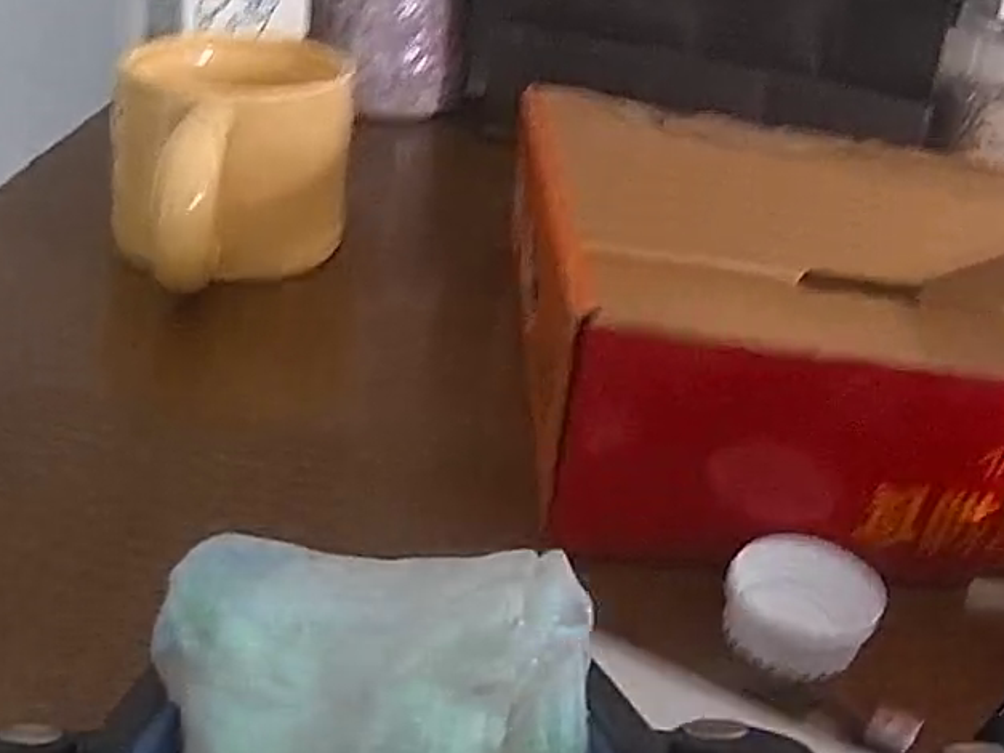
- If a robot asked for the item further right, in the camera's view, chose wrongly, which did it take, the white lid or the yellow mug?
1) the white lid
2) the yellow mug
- 2
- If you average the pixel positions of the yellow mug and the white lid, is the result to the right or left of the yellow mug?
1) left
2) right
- 2
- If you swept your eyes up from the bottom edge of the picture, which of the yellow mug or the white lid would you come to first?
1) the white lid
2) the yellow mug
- 1
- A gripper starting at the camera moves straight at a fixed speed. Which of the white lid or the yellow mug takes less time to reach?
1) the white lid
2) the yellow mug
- 1
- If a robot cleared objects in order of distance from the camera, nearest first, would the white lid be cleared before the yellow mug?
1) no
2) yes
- 2
